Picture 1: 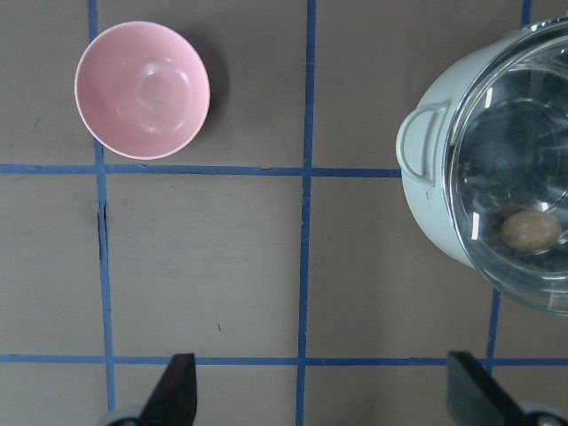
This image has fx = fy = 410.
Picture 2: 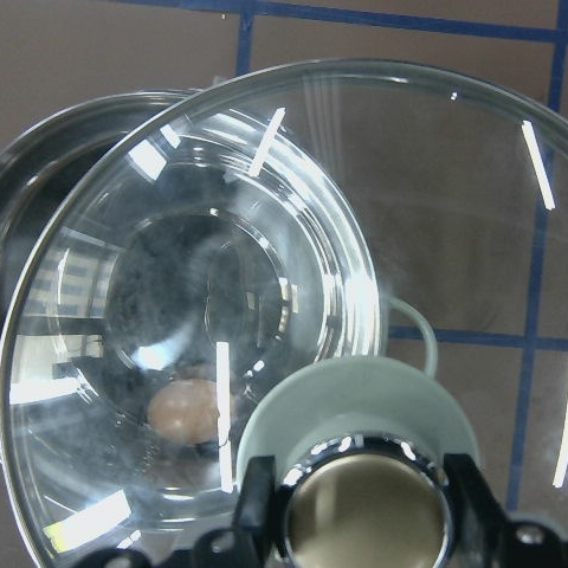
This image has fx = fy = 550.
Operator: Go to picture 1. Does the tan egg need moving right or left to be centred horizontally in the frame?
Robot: left
